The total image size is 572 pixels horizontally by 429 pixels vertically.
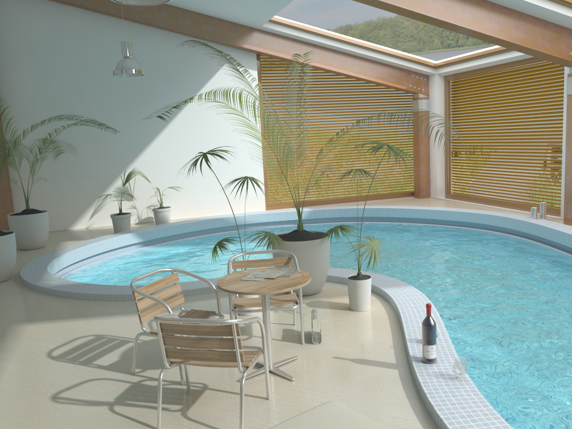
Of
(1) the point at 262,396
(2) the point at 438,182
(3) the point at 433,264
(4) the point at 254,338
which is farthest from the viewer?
(2) the point at 438,182

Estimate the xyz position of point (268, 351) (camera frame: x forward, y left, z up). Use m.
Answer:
(4.06, 0.13, -1.04)

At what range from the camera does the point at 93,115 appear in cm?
1151

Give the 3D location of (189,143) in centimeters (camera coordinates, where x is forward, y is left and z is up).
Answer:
(1217, 218, 160)

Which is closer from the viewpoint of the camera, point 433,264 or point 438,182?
point 433,264

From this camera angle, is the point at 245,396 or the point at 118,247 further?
the point at 118,247

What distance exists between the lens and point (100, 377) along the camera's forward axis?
13.6ft

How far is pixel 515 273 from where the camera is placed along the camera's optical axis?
24.1 feet

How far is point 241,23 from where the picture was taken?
11836mm

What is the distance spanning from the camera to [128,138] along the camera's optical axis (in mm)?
11774

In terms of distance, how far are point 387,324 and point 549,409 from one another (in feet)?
4.99

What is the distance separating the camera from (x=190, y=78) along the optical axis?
12.0m

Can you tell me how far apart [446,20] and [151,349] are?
617 cm

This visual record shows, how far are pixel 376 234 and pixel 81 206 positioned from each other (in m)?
6.32

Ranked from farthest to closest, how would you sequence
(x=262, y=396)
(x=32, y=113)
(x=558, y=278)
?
1. (x=32, y=113)
2. (x=558, y=278)
3. (x=262, y=396)

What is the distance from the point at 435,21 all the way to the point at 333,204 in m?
6.30

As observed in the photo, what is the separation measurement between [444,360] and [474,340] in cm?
134

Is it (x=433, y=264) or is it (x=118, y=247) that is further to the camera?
(x=118, y=247)

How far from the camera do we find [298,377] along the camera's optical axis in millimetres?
3962

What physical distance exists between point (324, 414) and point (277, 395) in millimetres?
1186

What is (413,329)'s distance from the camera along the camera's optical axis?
179 inches

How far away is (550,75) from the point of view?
10.3 metres

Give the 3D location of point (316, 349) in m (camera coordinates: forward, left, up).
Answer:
(4.45, -0.25, -1.12)
